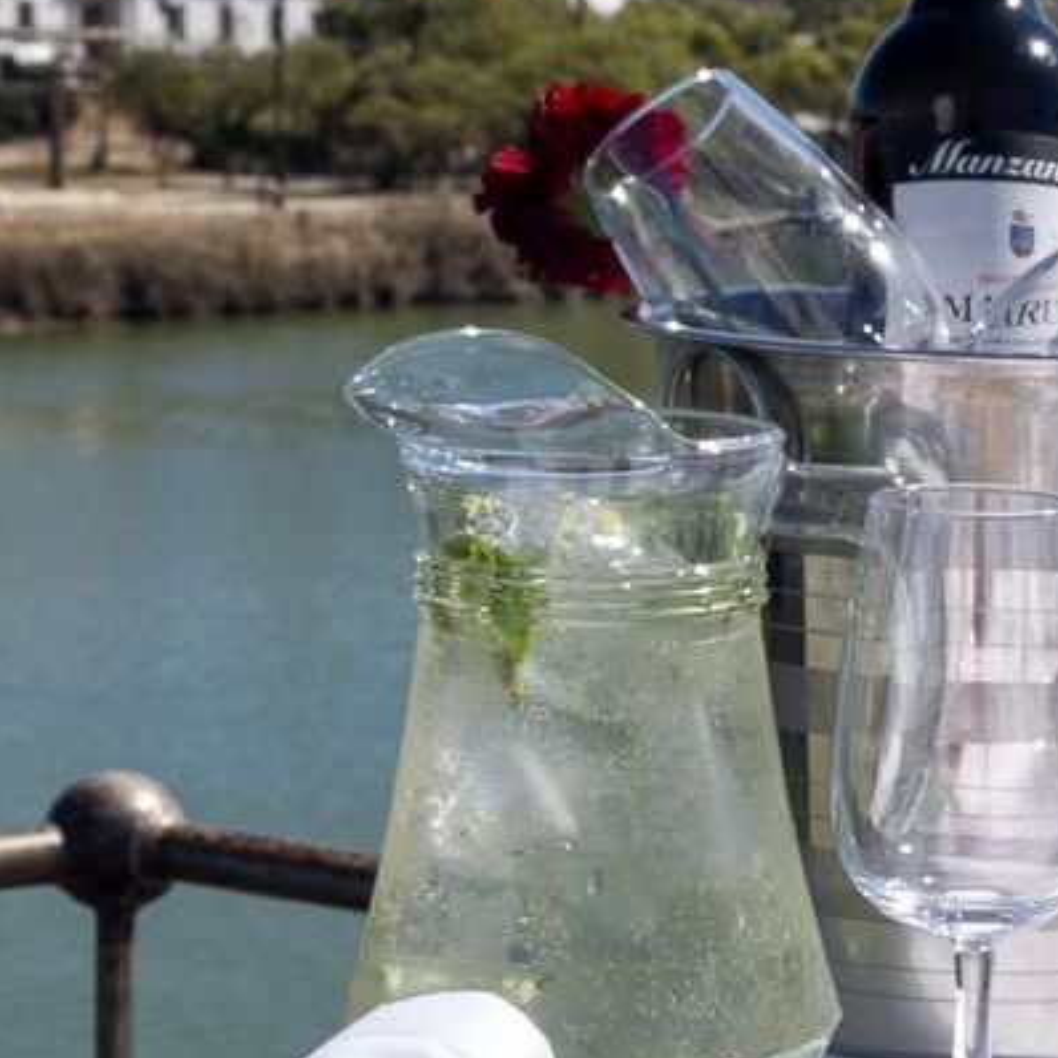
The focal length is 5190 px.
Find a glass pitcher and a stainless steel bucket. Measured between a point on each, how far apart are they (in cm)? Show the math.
Glass pitcher: pixel (602, 769), depth ≈ 128.7 cm
Stainless steel bucket: pixel (809, 612), depth ≈ 139.5 cm
Offset across the image ≈ 6.8 cm
Depth offset = 139.5 - 128.7 = 10.8 cm
Straight-line distance = √(offset across the image² + depth offset²) = √(6.8² + 10.8²) = 12.8 cm
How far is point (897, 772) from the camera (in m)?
1.21
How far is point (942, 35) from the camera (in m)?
1.43
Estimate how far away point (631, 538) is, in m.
1.28
